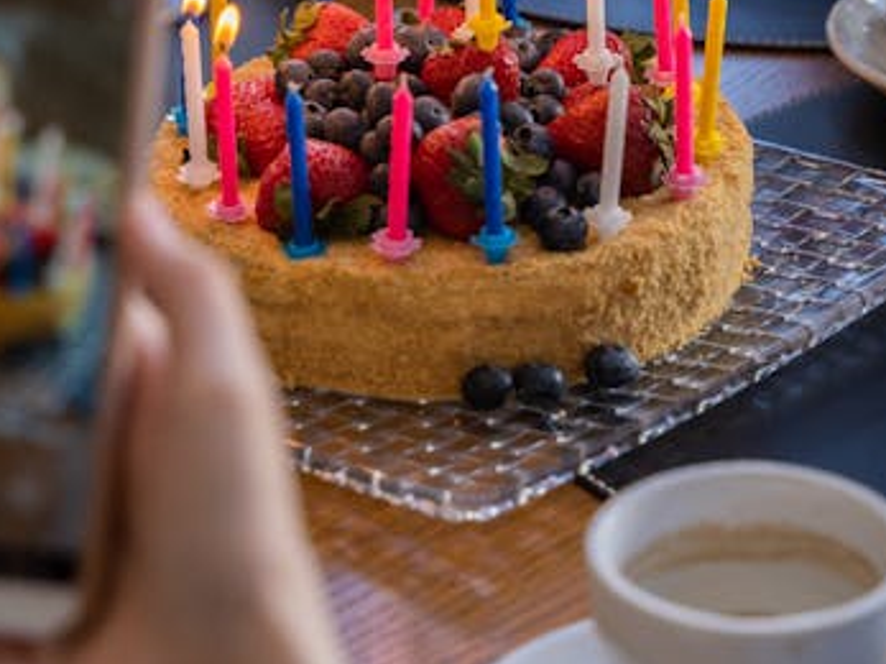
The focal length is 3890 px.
Q: Tell me how long the birthday cake at (443, 238) is, end to end. [m] Number only.
A: 0.20
Q: What is the distance between the camera and the silver cake tray at (757, 338)? [m] Number only.
A: 1.32
Q: Where along the depth axis is the birthday cake at (443, 238), counting from the camera? [m] Number only.
A: 1.33
